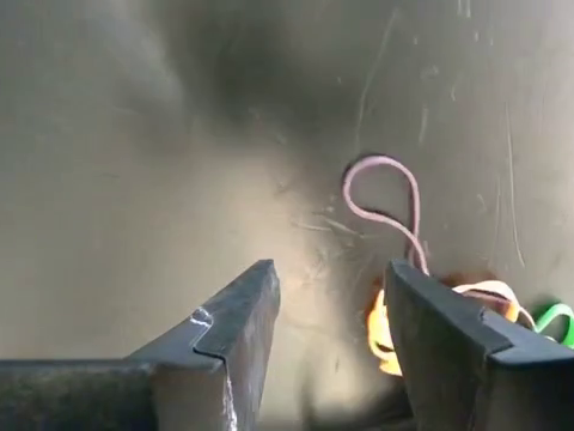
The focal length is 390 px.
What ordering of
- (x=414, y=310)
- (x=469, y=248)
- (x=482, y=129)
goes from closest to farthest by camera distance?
(x=414, y=310) < (x=482, y=129) < (x=469, y=248)

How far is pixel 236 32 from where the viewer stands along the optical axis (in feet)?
0.463

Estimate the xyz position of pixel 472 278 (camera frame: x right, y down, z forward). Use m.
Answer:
(0.094, 0.032, 0.194)

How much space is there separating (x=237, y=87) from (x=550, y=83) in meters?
0.129

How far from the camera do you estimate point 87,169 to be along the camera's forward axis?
0.156m

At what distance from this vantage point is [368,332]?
0.659 ft

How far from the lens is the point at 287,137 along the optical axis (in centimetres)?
15.8

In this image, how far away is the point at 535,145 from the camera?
0.168 meters

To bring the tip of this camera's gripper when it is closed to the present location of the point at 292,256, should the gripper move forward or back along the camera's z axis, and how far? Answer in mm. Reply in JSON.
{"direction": "forward", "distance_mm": 72}

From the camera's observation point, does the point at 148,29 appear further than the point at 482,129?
No

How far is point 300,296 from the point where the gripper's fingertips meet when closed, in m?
0.084

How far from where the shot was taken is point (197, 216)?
168 mm

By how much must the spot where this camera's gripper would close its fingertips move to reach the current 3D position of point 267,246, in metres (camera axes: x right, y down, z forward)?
(-0.024, -0.005, 0.068)

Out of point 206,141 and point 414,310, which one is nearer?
point 414,310

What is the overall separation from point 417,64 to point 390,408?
0.189 meters

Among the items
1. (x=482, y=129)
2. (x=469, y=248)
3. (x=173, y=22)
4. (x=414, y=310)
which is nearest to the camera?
(x=414, y=310)

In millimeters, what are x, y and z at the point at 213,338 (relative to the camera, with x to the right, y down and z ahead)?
(-12, 20, 65)

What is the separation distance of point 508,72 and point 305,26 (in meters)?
0.085

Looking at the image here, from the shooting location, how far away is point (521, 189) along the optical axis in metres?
0.177

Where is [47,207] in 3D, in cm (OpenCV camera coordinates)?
(-9.7, -0.3, 16.1)

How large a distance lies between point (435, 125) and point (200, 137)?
9.6cm

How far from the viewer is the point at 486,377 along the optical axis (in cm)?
5.9

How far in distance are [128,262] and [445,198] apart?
0.472 feet

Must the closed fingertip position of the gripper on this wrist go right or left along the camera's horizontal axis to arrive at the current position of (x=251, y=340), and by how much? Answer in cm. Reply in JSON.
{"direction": "left", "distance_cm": 2.2}

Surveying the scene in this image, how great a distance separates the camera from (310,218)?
0.173 meters

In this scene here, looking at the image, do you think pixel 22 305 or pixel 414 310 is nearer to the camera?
pixel 414 310
